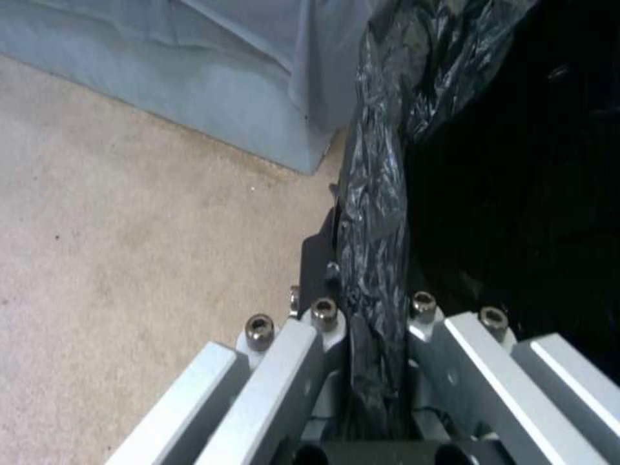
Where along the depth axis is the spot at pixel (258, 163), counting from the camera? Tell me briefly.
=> Roughly 630 mm.
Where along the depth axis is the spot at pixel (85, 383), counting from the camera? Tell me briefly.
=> Roughly 465 mm.
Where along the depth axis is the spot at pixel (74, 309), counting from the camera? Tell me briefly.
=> Roughly 523 mm.
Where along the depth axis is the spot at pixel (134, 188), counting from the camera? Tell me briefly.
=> Roughly 637 mm.
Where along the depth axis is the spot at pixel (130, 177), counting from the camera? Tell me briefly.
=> Roughly 654 mm.
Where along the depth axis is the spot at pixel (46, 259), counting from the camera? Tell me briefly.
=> Roughly 577 mm.
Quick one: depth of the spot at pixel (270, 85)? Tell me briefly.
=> 493 mm or so.
